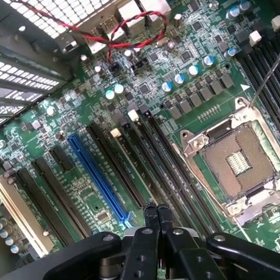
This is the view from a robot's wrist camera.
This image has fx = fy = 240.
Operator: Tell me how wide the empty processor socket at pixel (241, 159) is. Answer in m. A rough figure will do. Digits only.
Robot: 0.05
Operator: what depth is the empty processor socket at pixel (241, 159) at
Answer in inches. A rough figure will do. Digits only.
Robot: 9
